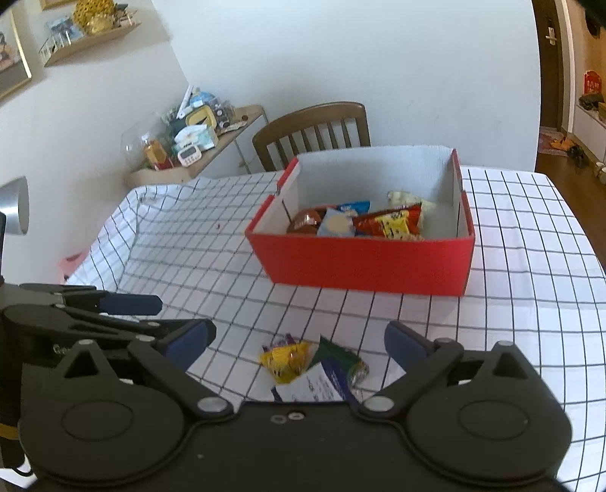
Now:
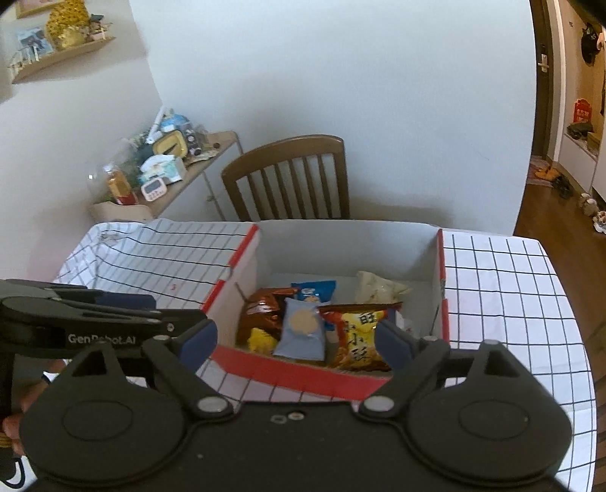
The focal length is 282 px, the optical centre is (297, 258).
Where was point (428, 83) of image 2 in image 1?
[438, 52]
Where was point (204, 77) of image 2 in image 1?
[228, 56]
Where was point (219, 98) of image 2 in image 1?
[243, 75]
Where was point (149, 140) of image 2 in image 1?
[179, 115]
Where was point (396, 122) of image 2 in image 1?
[412, 89]
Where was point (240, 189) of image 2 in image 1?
[270, 154]
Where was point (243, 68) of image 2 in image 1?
[265, 46]
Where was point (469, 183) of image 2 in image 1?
[485, 145]
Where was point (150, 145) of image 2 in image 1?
[181, 119]
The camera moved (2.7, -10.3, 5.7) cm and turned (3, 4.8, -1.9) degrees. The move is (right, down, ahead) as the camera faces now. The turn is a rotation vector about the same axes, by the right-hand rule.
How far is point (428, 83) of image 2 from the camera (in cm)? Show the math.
Match in image 1: (438, 52)
Lens distortion: too large to triangulate
Depth by eye ≈ 79.7 cm
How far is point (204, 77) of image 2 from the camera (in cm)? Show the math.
Match in image 1: (228, 56)
Lens distortion: too large to triangulate
Depth by eye ≈ 98.8 cm
